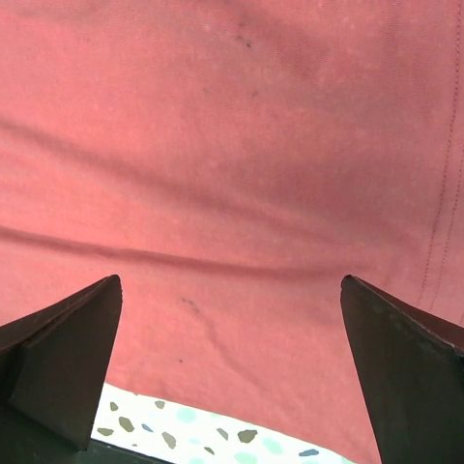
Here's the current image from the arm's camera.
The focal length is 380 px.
- the red cloth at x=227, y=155 distance along gripper axis: 2.9 in
